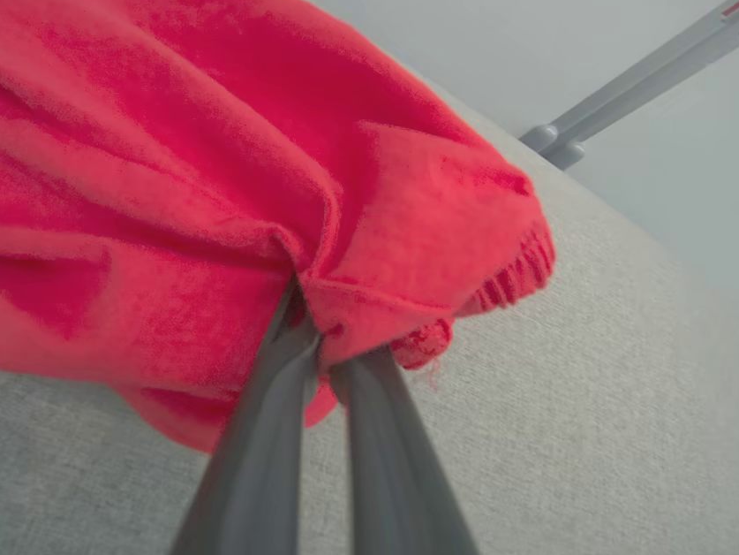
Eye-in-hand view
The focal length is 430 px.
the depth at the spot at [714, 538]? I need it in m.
about 0.300 m
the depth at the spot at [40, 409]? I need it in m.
about 0.122 m
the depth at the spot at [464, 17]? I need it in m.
about 0.554 m
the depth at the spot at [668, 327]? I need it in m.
about 0.363 m
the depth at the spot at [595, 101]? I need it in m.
about 0.637 m
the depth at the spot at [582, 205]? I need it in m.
about 0.369 m
